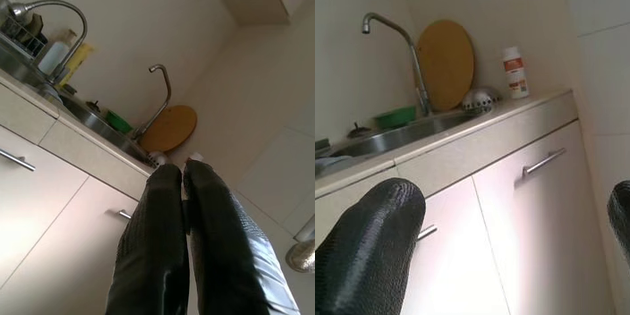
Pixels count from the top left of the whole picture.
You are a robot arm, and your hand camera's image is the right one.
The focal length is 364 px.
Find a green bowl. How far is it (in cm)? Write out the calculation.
Position in the image: (394, 116)
Opposite edges: (374, 125), (415, 112)
Span in the image = √((415 − 374)² + (125 − 112)²) = 43 px
Actual span ≈ 13.0 cm
Distance = focal length × actual span ÷ span in the image = 364 × 13.0 ÷ 43 = 110.0 cm
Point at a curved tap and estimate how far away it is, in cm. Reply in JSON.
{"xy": [418, 68], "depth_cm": 115.8}
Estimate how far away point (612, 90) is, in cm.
83.6
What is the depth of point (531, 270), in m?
0.805
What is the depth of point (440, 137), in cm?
65.7
